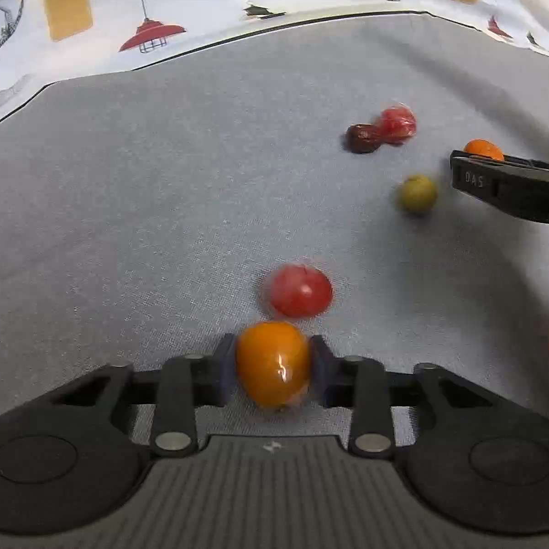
Stitching this image onto the left end of a panorama, would the yellowish fruit @ (418, 195) sit nearer the stitch line than the far edge?
yes

If I tell you to grab whichever is farther right in the image, which do you take, the red fruit @ (301, 292) or the yellowish fruit @ (418, 195)?
the yellowish fruit

